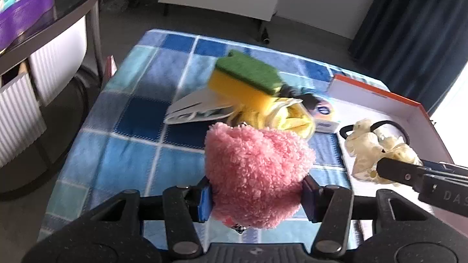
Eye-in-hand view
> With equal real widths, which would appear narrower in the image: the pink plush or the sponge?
The sponge.
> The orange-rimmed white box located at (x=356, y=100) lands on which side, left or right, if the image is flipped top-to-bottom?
Right.
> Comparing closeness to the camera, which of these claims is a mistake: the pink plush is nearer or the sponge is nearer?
The sponge is nearer.
